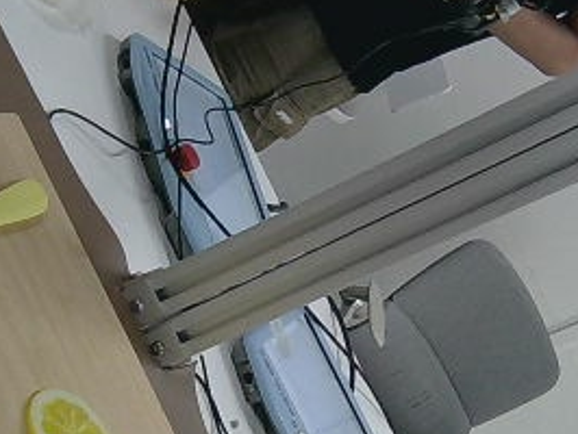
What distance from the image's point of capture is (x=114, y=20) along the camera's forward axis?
116.5 centimetres

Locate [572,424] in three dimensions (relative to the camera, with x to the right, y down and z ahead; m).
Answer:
(0.736, 0.538, 2.557)

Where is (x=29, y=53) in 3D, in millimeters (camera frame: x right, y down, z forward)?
(-241, -151, 958)

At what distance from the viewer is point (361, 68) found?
1643 mm

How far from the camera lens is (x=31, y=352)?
54.4 cm

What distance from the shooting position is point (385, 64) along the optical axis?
5.426 feet

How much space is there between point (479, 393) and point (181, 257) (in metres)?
1.39

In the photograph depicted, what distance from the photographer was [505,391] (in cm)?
224.8

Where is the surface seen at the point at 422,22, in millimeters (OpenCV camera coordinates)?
(204, -294, 1564)

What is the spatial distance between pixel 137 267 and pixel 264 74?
30.05 inches

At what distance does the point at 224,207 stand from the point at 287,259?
0.49 m

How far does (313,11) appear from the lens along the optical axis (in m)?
1.60

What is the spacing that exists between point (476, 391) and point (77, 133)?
1.51 metres

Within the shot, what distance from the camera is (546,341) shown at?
2.22 meters

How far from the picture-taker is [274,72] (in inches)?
65.06

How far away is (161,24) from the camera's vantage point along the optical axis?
1.29 m

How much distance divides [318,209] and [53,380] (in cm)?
19.7
